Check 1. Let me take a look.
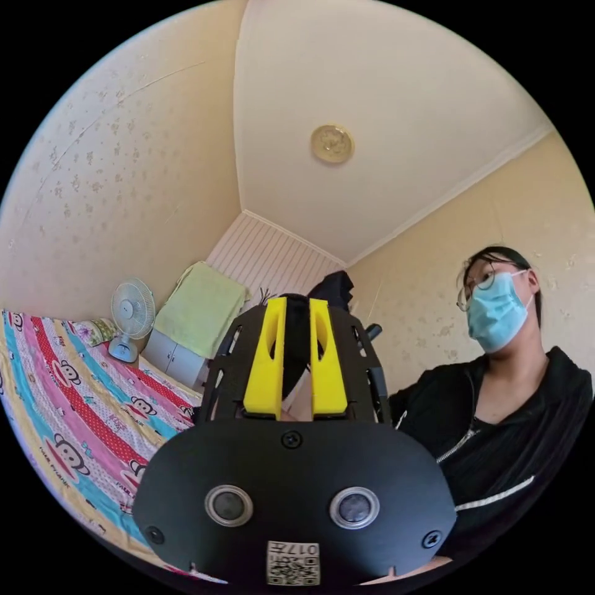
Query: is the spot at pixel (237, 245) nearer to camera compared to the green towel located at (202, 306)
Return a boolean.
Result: false
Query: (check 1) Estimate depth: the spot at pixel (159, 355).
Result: 1.84 metres
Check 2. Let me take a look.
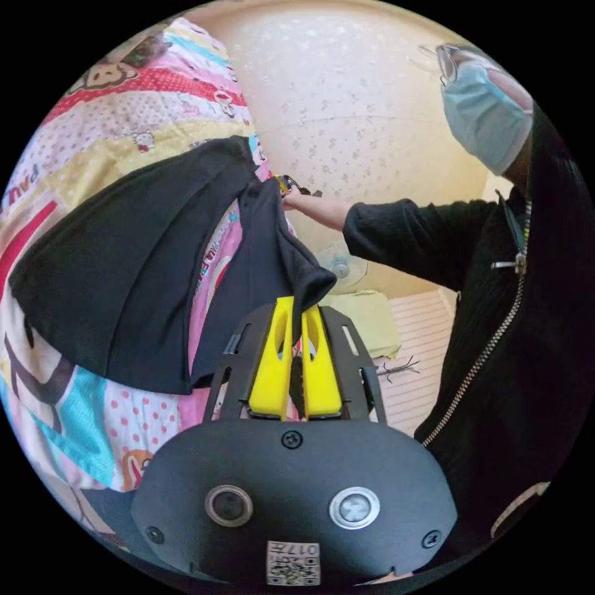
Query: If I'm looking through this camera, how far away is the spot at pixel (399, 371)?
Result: 2.05 metres
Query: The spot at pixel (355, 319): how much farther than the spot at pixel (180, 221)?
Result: 2.06 metres
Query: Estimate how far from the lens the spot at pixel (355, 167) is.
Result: 1.16 metres
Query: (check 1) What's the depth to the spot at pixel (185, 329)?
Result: 2.06 metres
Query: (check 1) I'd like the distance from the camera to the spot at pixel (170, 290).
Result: 2.02 metres
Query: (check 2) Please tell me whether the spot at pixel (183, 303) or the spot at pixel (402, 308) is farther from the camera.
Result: the spot at pixel (402, 308)
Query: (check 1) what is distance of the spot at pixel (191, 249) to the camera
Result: 2.06 metres
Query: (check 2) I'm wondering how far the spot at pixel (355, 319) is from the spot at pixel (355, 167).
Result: 1.82 metres
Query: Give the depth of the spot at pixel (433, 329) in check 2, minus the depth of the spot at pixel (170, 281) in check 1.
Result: 0.48 metres
